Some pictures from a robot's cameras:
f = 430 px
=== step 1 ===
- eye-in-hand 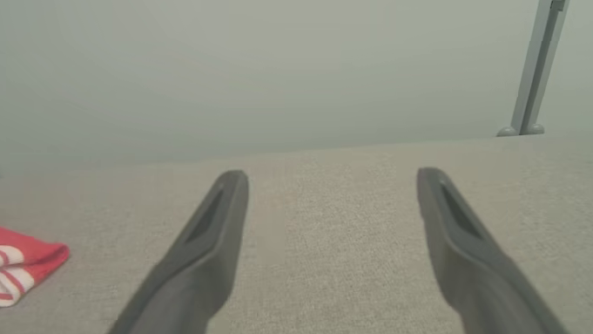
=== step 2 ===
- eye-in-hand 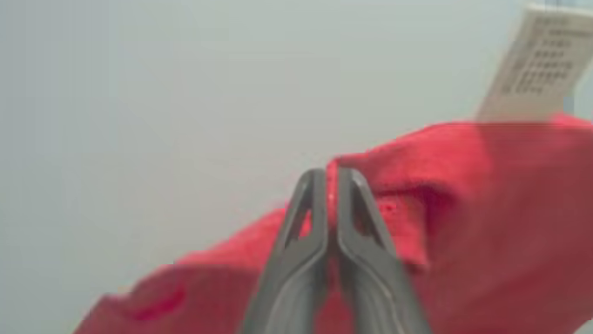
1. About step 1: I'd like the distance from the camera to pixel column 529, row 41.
Roughly 71.9 cm.
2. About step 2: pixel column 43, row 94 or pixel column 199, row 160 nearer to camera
It's pixel column 43, row 94.
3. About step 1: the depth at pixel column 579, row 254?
Its depth is about 29.5 cm.
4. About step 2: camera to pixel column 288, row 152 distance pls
42.8 cm.
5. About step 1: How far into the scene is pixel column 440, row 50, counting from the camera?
I'd estimate 70.2 cm.
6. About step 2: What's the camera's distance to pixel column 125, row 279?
I'd estimate 40.4 cm.
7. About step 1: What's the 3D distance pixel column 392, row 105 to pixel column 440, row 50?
roughly 12.7 cm
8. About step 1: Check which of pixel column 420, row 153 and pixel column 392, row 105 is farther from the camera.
I'd go with pixel column 392, row 105.
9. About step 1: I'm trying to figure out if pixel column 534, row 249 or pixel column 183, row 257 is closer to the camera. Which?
Should be pixel column 183, row 257.
